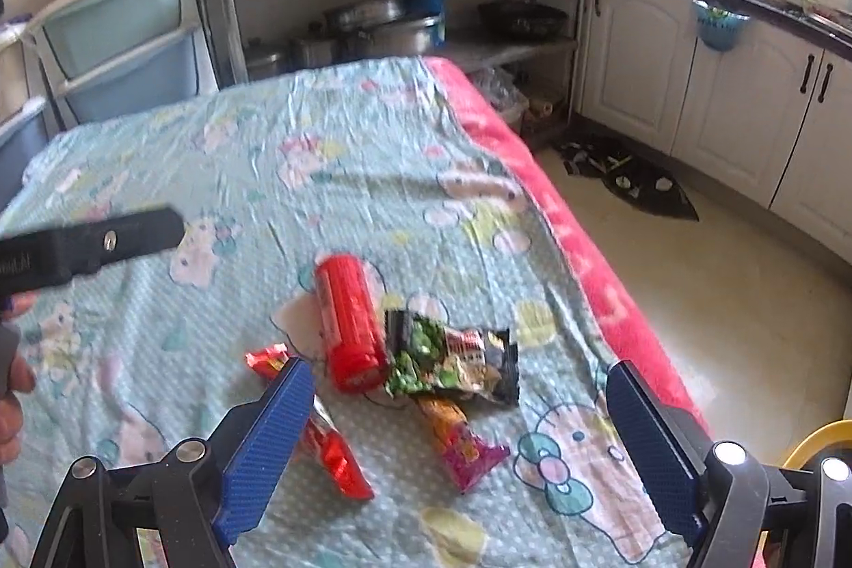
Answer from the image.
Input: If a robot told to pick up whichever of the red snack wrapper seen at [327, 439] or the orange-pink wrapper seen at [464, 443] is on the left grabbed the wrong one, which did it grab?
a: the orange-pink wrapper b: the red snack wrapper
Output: a
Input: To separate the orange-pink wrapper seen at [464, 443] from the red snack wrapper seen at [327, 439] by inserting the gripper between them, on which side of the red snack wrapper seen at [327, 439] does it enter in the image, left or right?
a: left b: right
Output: b
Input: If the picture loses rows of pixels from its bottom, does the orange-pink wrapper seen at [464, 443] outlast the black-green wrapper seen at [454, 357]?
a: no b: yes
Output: a
